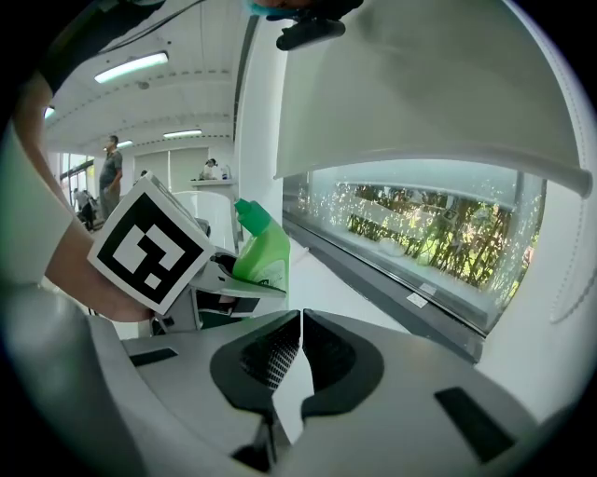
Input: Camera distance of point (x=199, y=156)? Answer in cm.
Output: 300.2
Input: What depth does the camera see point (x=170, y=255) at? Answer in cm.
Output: 6.6
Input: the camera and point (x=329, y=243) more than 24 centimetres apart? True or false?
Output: True
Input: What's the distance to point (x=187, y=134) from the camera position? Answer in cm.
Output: 254.3
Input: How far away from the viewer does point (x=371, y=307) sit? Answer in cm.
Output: 29.9
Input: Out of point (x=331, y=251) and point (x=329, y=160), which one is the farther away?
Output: point (x=331, y=251)
